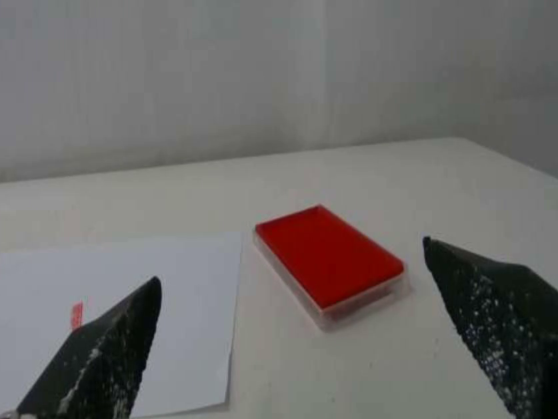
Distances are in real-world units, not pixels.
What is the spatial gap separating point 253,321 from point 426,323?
0.440 feet

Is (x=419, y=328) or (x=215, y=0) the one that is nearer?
(x=419, y=328)

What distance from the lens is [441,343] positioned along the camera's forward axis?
230 millimetres

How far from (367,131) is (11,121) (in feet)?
2.169

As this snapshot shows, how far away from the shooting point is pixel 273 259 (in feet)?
1.032

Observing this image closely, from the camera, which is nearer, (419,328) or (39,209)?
(419,328)

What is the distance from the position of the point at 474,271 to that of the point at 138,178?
0.546 m

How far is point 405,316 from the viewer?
0.254 meters

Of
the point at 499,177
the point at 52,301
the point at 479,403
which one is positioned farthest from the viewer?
the point at 499,177

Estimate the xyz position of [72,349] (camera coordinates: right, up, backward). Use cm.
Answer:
(-5.5, -2.8, -8.3)

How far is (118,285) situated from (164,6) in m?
0.397

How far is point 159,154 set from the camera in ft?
2.012

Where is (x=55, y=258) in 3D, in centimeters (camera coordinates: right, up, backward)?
(-25.0, -4.1, -35.2)

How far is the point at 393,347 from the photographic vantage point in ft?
0.759

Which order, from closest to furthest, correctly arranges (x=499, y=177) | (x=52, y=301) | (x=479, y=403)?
1. (x=479, y=403)
2. (x=52, y=301)
3. (x=499, y=177)

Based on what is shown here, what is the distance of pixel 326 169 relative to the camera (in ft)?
1.743

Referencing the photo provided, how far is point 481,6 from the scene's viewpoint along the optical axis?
58.7cm

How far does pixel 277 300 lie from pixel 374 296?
0.270ft

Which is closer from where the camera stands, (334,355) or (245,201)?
(334,355)

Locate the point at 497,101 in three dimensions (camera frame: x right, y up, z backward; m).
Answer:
(0.427, 0.159, -0.638)

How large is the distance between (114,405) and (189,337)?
16.9cm

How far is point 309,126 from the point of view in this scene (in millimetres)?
621

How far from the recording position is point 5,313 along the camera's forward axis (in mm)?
280
